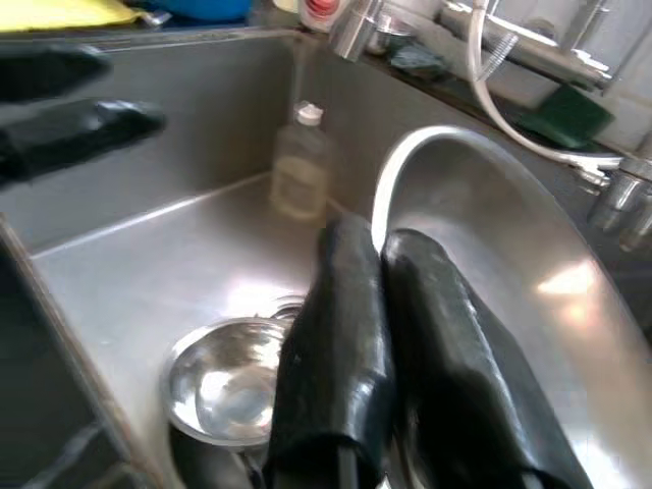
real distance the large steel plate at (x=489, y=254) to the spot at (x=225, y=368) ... 30cm
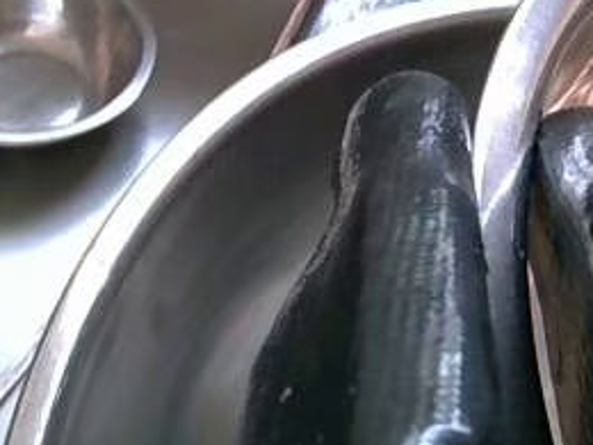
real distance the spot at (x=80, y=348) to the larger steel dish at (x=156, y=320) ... 2cm
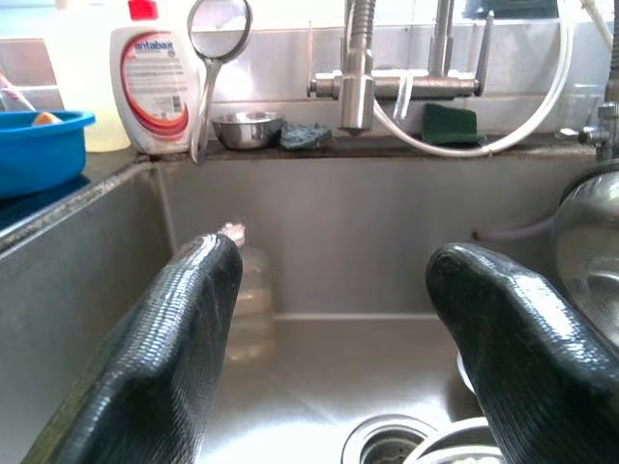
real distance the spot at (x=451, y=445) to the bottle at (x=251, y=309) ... 24cm
